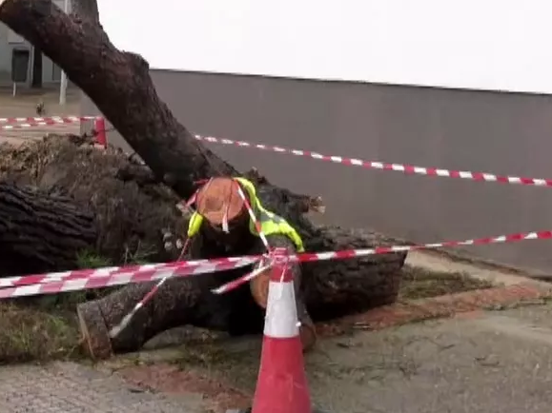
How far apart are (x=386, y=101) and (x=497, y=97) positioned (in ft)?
3.35

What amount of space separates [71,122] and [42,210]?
11751 millimetres

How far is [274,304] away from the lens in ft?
16.8

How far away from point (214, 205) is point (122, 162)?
1.53 metres

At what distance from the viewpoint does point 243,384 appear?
600 centimetres

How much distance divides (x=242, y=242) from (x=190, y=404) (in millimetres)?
1069

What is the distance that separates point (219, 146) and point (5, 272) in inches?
198

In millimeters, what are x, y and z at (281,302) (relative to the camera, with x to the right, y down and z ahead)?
(17, 383, 5110)

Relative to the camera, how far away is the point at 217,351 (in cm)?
657

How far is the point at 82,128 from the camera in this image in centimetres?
1213

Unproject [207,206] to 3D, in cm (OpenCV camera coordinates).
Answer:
(-34, 0, 617)

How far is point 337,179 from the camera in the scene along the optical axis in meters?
10.6

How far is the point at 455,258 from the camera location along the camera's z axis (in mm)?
9745

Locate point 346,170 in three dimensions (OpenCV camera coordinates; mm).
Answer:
(558, -294, 10440)

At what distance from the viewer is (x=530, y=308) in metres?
8.07

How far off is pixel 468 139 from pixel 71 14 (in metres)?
4.14

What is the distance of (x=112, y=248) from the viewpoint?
7.02 meters

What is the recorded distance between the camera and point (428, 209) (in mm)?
9866
